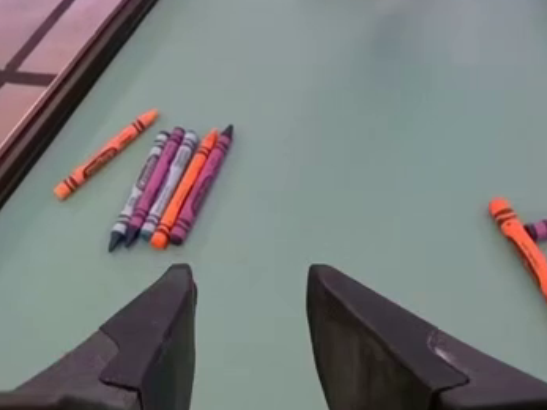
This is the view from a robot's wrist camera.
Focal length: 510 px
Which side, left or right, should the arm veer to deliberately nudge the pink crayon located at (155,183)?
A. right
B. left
B

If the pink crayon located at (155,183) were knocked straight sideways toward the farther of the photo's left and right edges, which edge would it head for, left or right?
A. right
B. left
A

